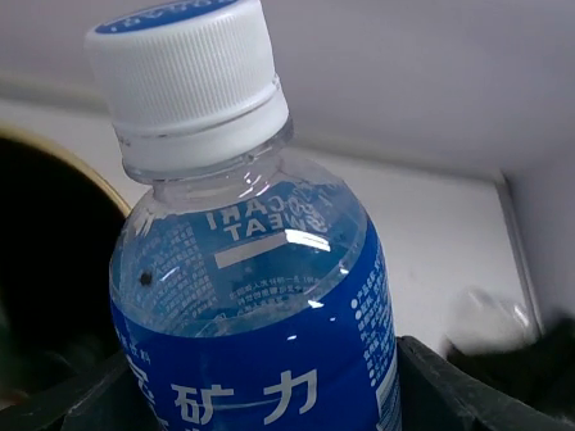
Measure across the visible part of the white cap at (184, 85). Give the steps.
Physical size ≈ 3.0 cm
Opposite edges: (107, 106), (273, 62)
Apparent size = sqrt((273 - 107)^2 + (106 - 62)^2) = 172 px
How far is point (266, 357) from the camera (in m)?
0.089
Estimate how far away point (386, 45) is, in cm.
60.4
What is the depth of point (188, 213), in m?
0.095
